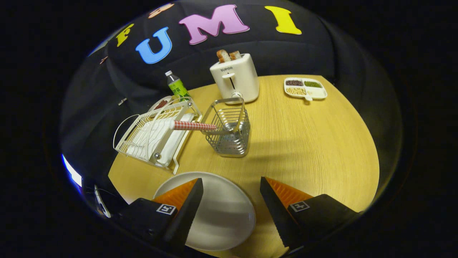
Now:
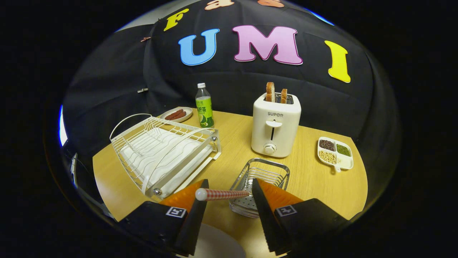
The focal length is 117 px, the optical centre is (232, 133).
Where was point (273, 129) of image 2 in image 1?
[231, 79]
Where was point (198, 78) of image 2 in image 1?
[165, 70]
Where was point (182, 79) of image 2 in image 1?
[152, 76]
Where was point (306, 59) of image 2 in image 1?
[252, 25]
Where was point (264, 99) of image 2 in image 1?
[219, 62]
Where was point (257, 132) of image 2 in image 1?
[221, 87]
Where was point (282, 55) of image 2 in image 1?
[229, 28]
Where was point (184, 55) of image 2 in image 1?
[145, 57]
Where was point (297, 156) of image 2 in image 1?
[266, 97]
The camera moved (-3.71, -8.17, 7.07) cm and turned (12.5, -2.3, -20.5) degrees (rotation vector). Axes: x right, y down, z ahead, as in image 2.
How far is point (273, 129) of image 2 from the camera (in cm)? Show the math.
Same point in image 1: (231, 79)
Lens distortion: too large to triangulate
Depth ≈ 26.3 cm
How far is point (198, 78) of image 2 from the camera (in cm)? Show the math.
Same point in image 1: (165, 70)
Lens distortion: too large to triangulate
Depth ≈ 64.6 cm
